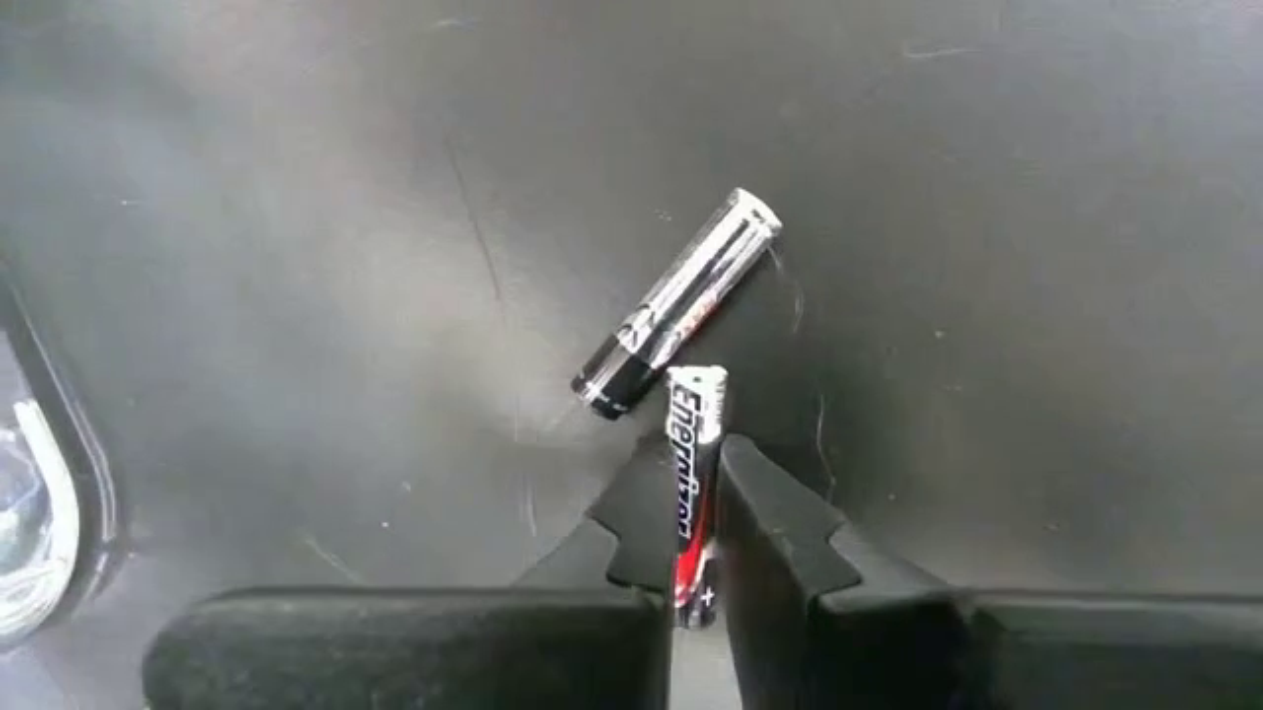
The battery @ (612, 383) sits 10.0 cm from the camera.
